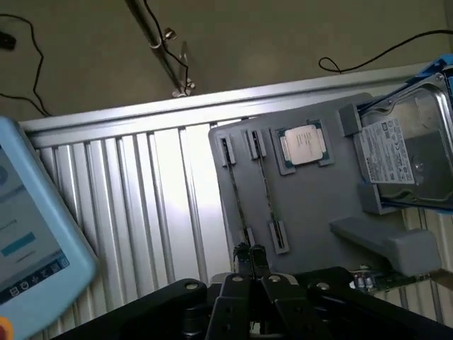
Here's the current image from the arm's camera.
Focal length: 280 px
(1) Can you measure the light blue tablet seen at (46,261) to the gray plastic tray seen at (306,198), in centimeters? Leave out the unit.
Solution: 29.8
